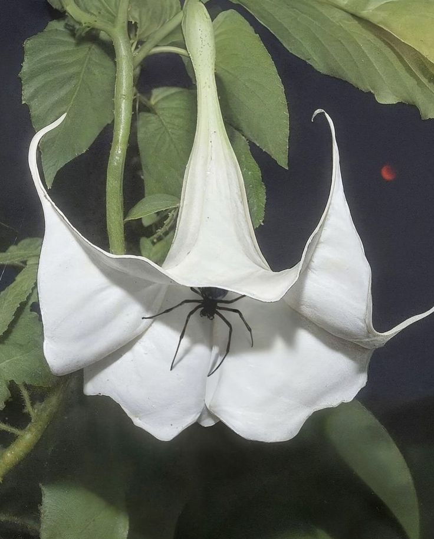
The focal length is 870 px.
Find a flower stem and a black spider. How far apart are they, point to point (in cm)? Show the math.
Flower stem: pixel (120, 139), depth: about 45.2 cm
Black spider: pixel (209, 312), depth: about 43.7 cm
Difference across the image: about 10.1 cm
Depth difference = 45.2 - 43.7 = 1.5 cm
Distance = sqrt(difference across the image^2 + depth difference^2) = sqrt(10.1^2 + 1.5^2) = 10.2 cm
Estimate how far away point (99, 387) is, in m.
0.399
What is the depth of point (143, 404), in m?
0.402
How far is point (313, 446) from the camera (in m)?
0.540
